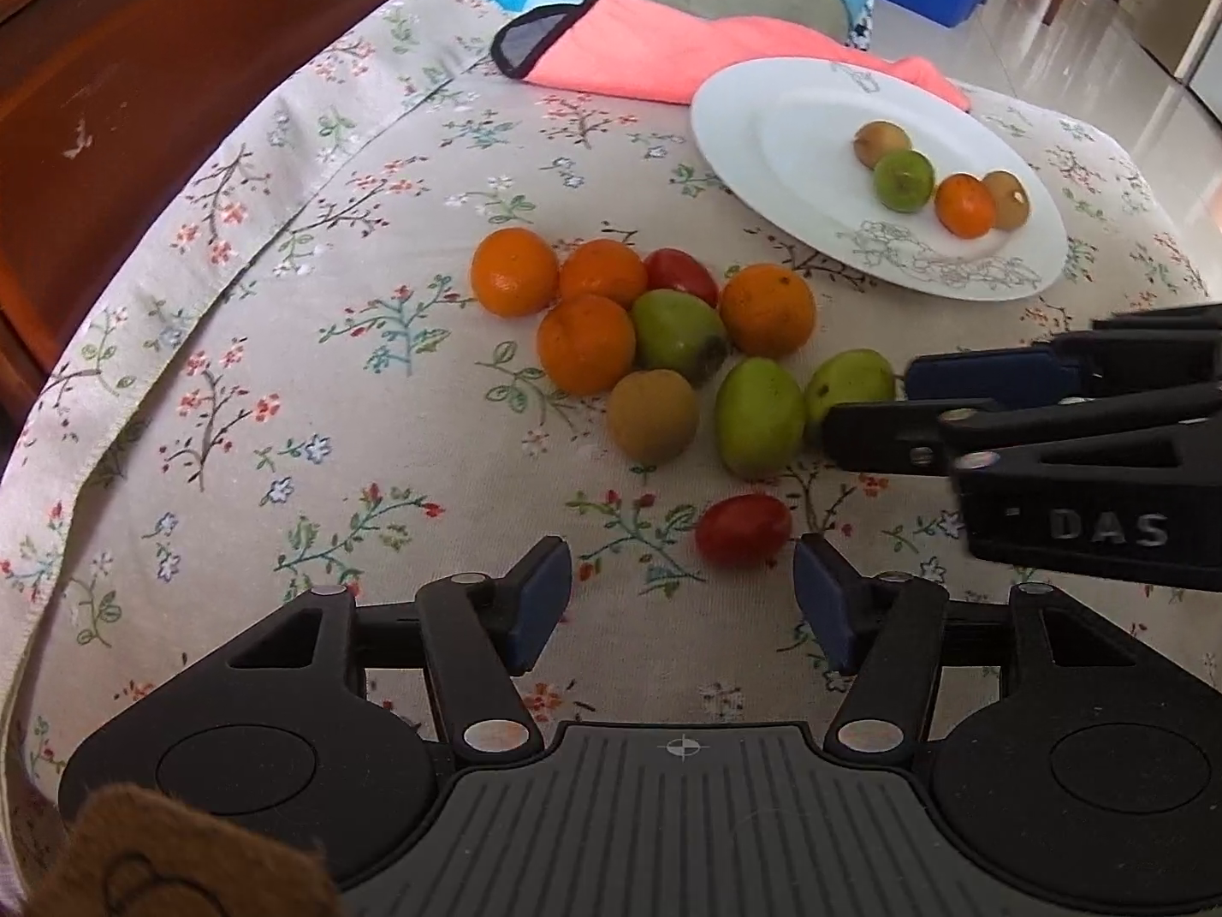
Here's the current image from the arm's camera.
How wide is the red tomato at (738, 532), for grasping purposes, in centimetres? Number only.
2.7

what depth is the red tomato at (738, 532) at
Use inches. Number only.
6.6

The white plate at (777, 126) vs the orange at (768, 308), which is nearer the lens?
orange

